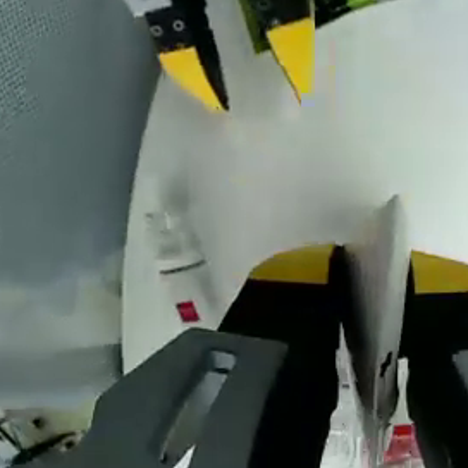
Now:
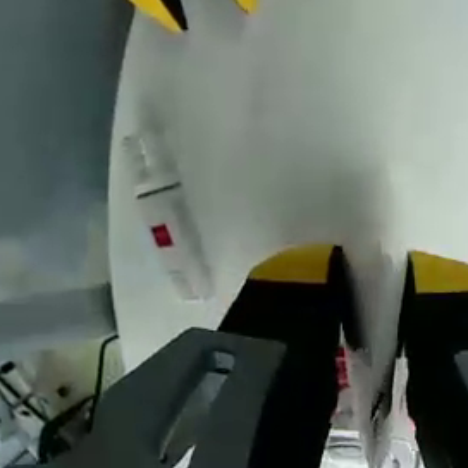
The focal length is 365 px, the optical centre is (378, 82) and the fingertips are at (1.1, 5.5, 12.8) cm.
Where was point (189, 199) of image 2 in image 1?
[215, 278]
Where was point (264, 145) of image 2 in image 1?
[296, 229]
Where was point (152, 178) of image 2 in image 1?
[177, 254]
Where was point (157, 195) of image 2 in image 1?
[182, 272]
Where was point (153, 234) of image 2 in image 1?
[178, 310]
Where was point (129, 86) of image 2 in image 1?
[153, 156]
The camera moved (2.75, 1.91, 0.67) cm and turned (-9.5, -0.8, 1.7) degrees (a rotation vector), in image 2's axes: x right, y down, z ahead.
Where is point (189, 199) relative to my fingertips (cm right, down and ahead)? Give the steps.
Match in image 1: (215, 278)
Lens distortion: large, but it has little effect on this depth
Corrected for the turn = (215, 278) rotated by (9.5, 0.8, -1.7) degrees = (237, 209)
Disparity in x = 237 - 189 = 48 px
Pixels from centre = 237 - 378 = -141 px
Depth = (focal length * move right - pixels from centre * move ahead) / disparity = (365 * 2.75 - (-141) * 0.67) / 48 = (1003.75 - (-94.47)) / 48 = 1098.22 / 48 = 22.9 cm
Right of the camera ≈ -13.6 cm
Down from the camera ≈ 8.5 cm
Offset = (right, down, depth) - fingertips = (-13.6, 8.5, 22.9) - (1.1, 5.5, 12.8) = (-14.7, 3.0, 10.1) cm
Between the fingers? no
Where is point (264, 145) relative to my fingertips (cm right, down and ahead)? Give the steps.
Match in image 1: (296, 229)
Lens distortion: large, but it has little effect on this depth
Corrected for the turn = (296, 229) rotated by (9.5, 0.8, -1.7) degrees = (309, 164)
Disparity in x = 309 - 264 = 45 px
Pixels from centre = 309 - 378 = -69 px
Depth = (focal length * move right - pixels from centre * move ahead) / disparity = (365 * 2.75 - (-69) * 0.67) / 45 = (1003.75 - (-46.23)) / 45 = 1049.98 / 45 = 23.3 cm
Right of the camera ≈ -7.6 cm
Down from the camera ≈ 4.2 cm
Offset = (right, down, depth) - fingertips = (-7.6, 4.2, 23.3) - (1.1, 5.5, 12.8) = (-8.7, -1.3, 10.5) cm
Between the fingers? no
